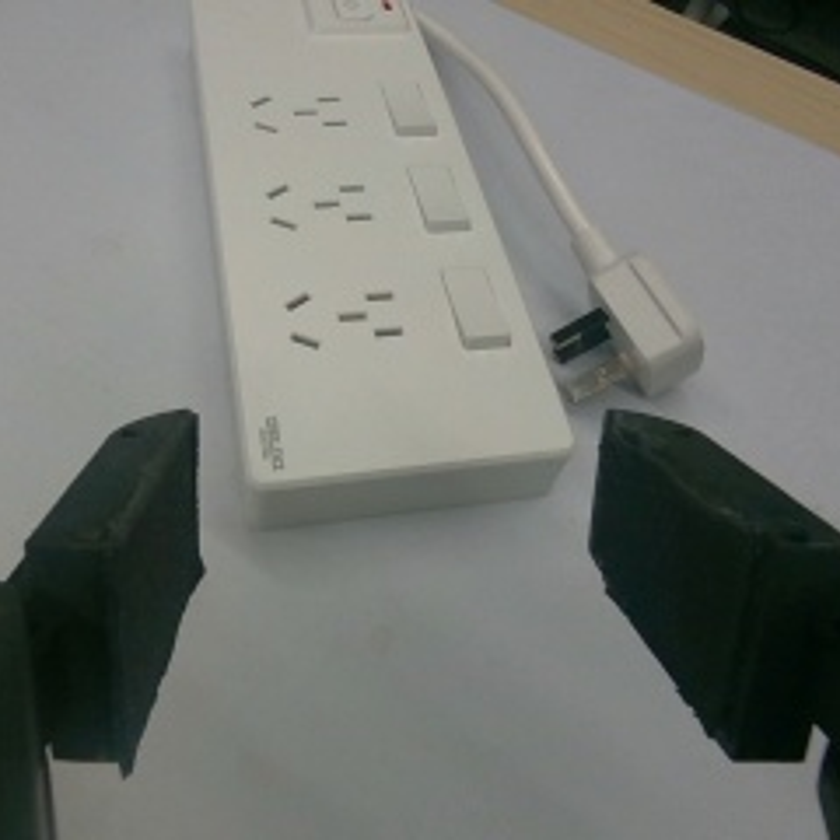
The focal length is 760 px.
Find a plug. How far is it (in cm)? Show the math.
Position in the image: (642, 320)
Edges: (593, 300), (655, 393)
Size in the image = sqrt((655 - 593)**2 + (393 - 300)**2) = 112 px
True size ~ 3.2 cm
Depth = focal length * true size / size in the image = 760 * 3.2 / 112 = 21.7 cm
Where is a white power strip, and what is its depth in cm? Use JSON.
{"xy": [397, 400], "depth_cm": 19.8}
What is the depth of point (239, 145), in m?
0.245
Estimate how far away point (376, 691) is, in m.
0.184
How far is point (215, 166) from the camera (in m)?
0.239
